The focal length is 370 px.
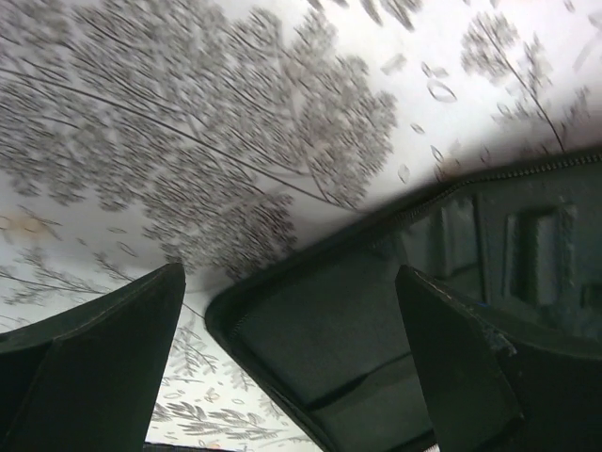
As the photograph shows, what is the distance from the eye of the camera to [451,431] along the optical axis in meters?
0.10

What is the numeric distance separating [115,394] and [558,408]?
0.10 m

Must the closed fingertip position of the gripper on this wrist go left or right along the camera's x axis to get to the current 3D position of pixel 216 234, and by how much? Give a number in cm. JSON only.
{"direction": "left", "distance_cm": 2.9}

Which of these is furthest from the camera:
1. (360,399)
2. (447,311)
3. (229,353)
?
(360,399)

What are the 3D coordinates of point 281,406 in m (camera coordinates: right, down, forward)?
(-0.007, 0.100, 0.207)

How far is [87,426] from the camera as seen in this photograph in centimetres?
8.1

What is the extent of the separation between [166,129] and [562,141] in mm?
150

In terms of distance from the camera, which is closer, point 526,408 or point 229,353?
point 526,408

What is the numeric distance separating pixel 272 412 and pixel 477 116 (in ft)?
0.69

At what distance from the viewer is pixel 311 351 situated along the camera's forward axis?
182 mm

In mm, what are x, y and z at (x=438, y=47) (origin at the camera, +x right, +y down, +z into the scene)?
(46, -57, 116)

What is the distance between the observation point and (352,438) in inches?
9.58

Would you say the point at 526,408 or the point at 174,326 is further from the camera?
the point at 174,326

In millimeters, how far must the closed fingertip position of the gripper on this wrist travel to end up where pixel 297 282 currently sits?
9

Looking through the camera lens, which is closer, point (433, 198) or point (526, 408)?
point (526, 408)

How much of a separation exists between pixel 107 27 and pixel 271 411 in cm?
22.5

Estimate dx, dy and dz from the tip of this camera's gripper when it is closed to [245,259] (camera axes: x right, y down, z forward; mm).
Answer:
(-19, -5, 7)

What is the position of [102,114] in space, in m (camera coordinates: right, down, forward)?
(-0.059, -0.035, 0.112)

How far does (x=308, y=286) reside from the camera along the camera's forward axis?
0.16 meters

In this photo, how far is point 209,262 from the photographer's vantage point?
15.4cm

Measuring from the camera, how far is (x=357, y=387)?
20.9cm

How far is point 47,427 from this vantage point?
0.07 m

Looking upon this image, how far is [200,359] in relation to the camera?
19.3cm

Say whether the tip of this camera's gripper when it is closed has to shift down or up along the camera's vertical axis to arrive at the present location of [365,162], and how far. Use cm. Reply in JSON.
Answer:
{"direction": "up", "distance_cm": 4.3}

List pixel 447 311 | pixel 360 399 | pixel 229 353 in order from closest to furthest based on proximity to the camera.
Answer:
pixel 447 311, pixel 229 353, pixel 360 399

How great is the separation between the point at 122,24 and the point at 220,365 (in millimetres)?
164

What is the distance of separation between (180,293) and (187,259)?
0.55 inches
